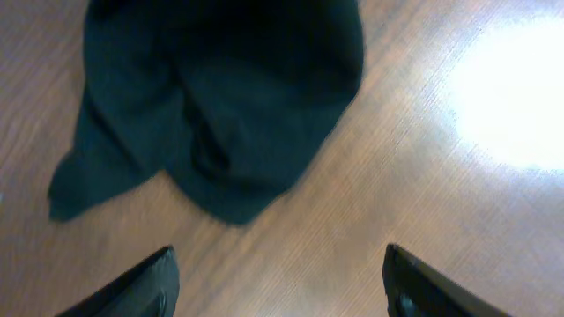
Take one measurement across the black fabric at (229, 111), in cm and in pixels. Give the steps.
Real span ~ 17.0 cm
Edges: (80, 111), (342, 111)
Span in the image = 342 - 80 = 262 px
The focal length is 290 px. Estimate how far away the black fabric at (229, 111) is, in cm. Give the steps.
Depth = focal length * real span / span in the image = 290 * 17.0 / 262 = 18.8 cm
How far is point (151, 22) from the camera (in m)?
0.18
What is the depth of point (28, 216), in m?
0.19
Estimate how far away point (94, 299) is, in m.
0.06
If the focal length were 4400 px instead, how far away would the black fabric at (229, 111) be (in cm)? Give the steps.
Depth = focal length * real span / span in the image = 4400 * 17.0 / 262 = 285.5 cm
